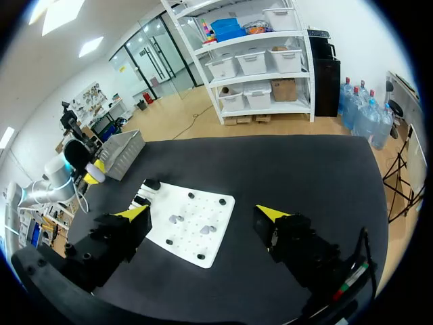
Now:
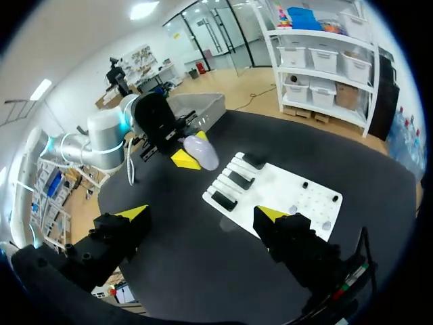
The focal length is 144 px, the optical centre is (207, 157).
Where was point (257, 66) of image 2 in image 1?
[199, 85]
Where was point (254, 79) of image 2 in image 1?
[196, 99]
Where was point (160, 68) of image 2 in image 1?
[110, 105]
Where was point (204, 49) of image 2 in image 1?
[150, 77]
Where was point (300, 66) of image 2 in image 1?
[230, 76]
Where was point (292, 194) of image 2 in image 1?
[181, 205]
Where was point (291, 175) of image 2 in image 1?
[182, 189]
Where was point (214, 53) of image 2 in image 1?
[160, 80]
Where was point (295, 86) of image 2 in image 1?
[229, 96]
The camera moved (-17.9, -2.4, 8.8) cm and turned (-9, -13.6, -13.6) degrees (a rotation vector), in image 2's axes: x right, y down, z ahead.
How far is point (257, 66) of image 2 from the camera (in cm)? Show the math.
Match in image 1: (199, 85)
Lens distortion: too large to triangulate
Depth by eye ≈ 290.7 cm
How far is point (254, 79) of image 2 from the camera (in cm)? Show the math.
Match in image 1: (196, 99)
Lens distortion: too large to triangulate
Depth by eye ≈ 245.5 cm
